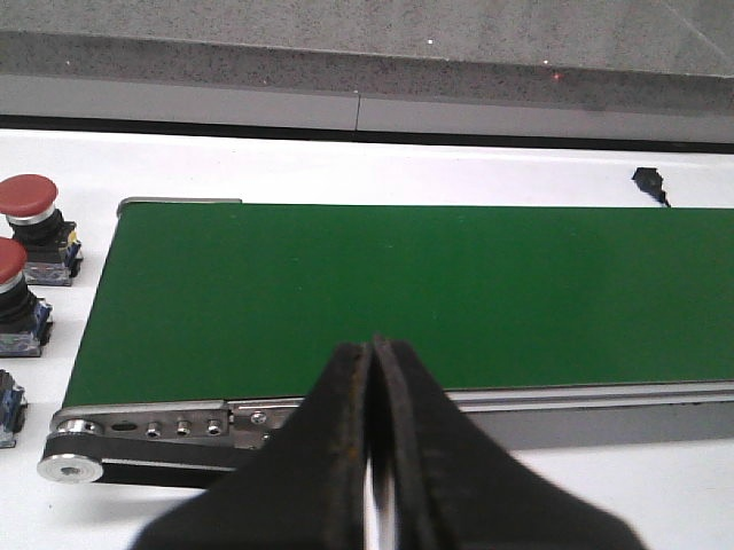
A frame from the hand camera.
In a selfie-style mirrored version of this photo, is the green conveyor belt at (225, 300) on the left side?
no
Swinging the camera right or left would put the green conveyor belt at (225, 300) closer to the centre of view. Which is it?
left
